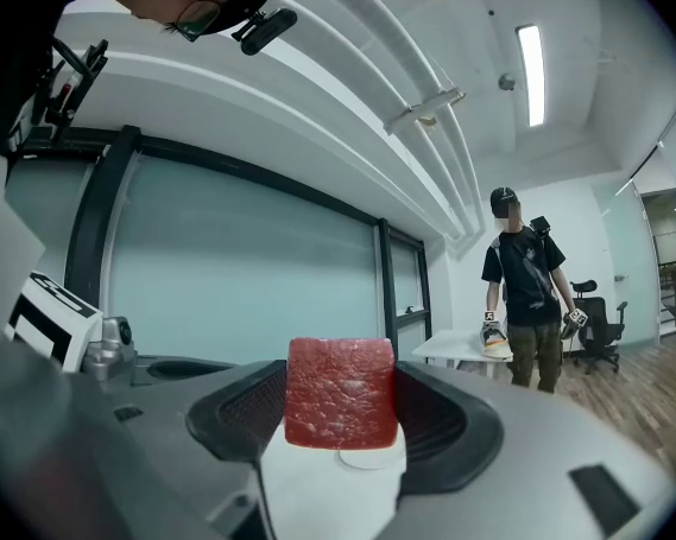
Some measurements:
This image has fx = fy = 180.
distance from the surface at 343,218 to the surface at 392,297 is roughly 71 centimeters
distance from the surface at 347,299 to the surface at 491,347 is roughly 95 centimeters
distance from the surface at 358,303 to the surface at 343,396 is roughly 118 centimeters
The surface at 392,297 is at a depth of 138 centimeters.
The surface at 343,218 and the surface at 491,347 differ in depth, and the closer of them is the surface at 491,347.
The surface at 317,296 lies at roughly 102 centimeters from the camera.
